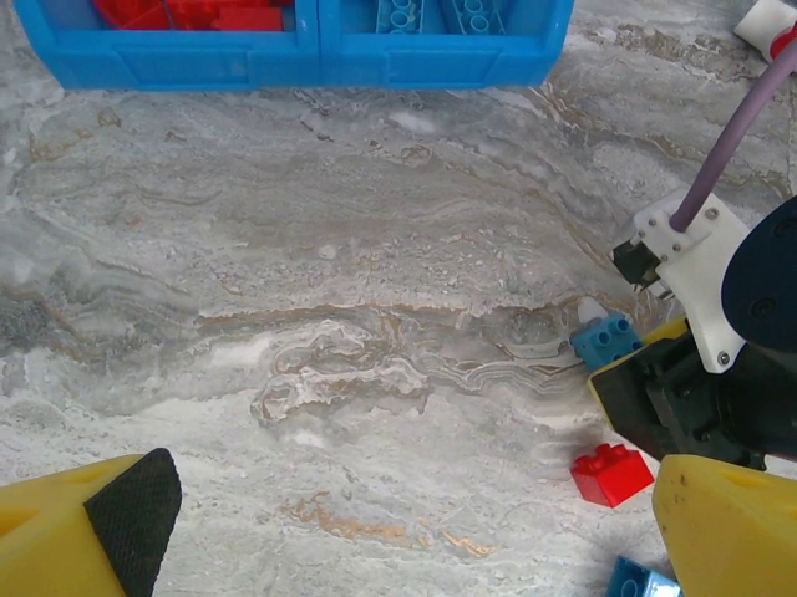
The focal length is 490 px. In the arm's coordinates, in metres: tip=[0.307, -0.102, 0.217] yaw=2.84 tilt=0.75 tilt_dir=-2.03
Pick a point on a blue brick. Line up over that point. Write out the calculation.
Blue brick: at (607, 341)
Where the gripper would land: (363, 459)
Offset right in the image ≈ 0.147 m
Offset up in the image ≈ 0.069 m
Image right, in the arm's axes = (cos(yaw), sin(yaw)) = (cos(2.84), sin(2.84)) = (-0.955, 0.297)
Image up, in the arm's axes = (-sin(yaw), cos(yaw)) = (-0.297, -0.955)
Move = offset right · image right + offset up · image up = 0.147 · (-0.955, 0.297) + 0.069 · (-0.297, -0.955) = (-0.161, -0.022) m
Goal = tip + move = (0.307, -0.102) + (-0.161, -0.022) = (0.146, -0.124) m
Distance to move = √((-0.161)² + (-0.022)²) = 0.162 m
Lined up before moving (within 0.02 m)? 0.162 ≥ 0.02, so no
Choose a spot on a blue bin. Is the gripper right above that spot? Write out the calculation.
Blue bin: at (333, 46)
Where the gripper would land: (363, 459)
Offset right in the image ≈ -0.026 m
Offset up in the image ≈ 0.230 m
Image right, in the arm's axes = (cos(yaw), sin(yaw)) = (cos(2.84), sin(2.84)) = (-0.955, 0.297)
Image up, in the arm's axes = (-sin(yaw), cos(yaw)) = (-0.297, -0.955)
Move = offset right · image right + offset up · image up = -0.026 · (-0.955, 0.297) + 0.230 · (-0.297, -0.955) = (-0.043, -0.227) m
Goal = tip + move = (0.307, -0.102) + (-0.043, -0.227) = (0.264, -0.329) m
Distance to move = √((-0.043)² + (-0.227)²) = 0.231 m
Lined up (within 0.02 m)? 0.231 ≥ 0.02, so no
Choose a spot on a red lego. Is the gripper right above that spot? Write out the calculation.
Red lego: at (613, 475)
Where the gripper would land: (363, 459)
Offset right in the image ≈ 0.138 m
Offset up in the image ≈ -0.009 m
Image right, in the arm's axes = (cos(yaw), sin(yaw)) = (cos(2.84), sin(2.84)) = (-0.955, 0.297)
Image up, in the arm's axes = (-sin(yaw), cos(yaw)) = (-0.297, -0.955)
Move = offset right · image right + offset up · image up = 0.138 · (-0.955, 0.297) + (-0.009) · (-0.297, -0.955) = (-0.129, 0.050) m
Goal = tip + move = (0.307, -0.102) + (-0.129, 0.050) = (0.178, -0.052) m
Distance to move = √((-0.129)² + 0.050²) = 0.138 m
Lined up (within 0.02 m)? 0.138 ≥ 0.02, so no
